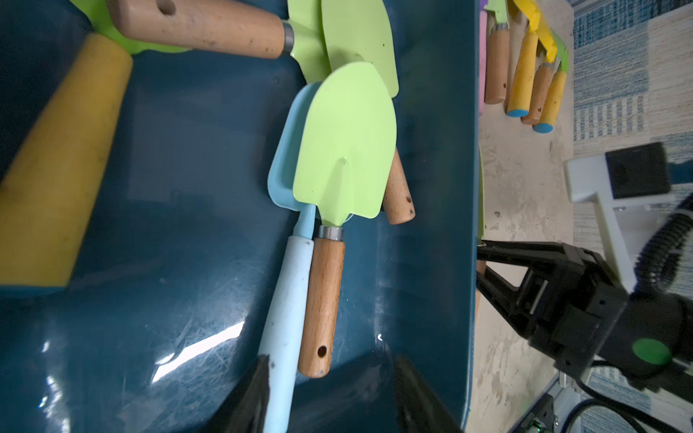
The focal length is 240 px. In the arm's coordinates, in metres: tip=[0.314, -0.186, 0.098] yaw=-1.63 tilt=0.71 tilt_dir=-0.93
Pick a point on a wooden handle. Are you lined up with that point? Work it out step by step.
Wooden handle: at (328, 253)
Where the gripper would land if lowered straight down: (281, 297)
Offset right in the picture ~ 0.032 m
Offset up in the picture ~ 0.021 m
Picture right, in the arm's axes = (cos(yaw), sin(yaw)) = (cos(-1.63), sin(-1.63)) = (-0.059, -0.998)
Picture up, in the arm's axes = (-sin(yaw), cos(yaw)) = (0.998, -0.059)
Move = offset right * picture right + offset up * picture up = 0.032 * (-0.059, -0.998) + 0.021 * (0.998, -0.059) = (0.019, -0.033) m
Goal = tip + move = (0.314, -0.186) + (0.019, -0.033) = (0.333, -0.219) m
Distance to move = sqrt(0.019**2 + (-0.033)**2) = 0.038 m
Lined up (within 0.02 m)? 0.038 >= 0.02, so no
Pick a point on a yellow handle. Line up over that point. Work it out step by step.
Yellow handle: at (523, 78)
Where the gripper would land if lowered straight down: (281, 297)
Offset right in the picture ~ 0.354 m
Offset up in the picture ~ 0.210 m
Picture right, in the arm's axes = (cos(yaw), sin(yaw)) = (cos(-1.63), sin(-1.63)) = (-0.059, -0.998)
Picture up, in the arm's axes = (-sin(yaw), cos(yaw)) = (0.998, -0.059)
Move = offset right * picture right + offset up * picture up = 0.354 * (-0.059, -0.998) + 0.210 * (0.998, -0.059) = (0.189, -0.366) m
Goal = tip + move = (0.314, -0.186) + (0.189, -0.366) = (0.503, -0.552) m
Distance to move = sqrt(0.189**2 + (-0.366)**2) = 0.412 m
Lined up to begin with (within 0.02 m)? 0.412 >= 0.02, so no
